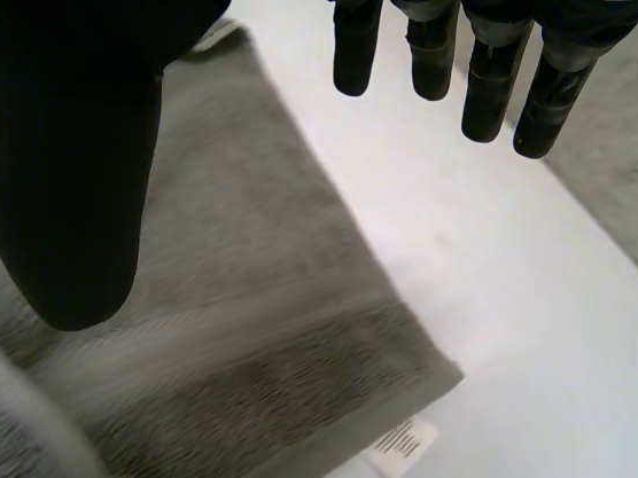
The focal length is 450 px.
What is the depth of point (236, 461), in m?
0.206
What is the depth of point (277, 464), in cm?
21.5
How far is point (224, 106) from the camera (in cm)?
34.7
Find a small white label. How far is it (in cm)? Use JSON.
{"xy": [396, 452], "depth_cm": 25.5}
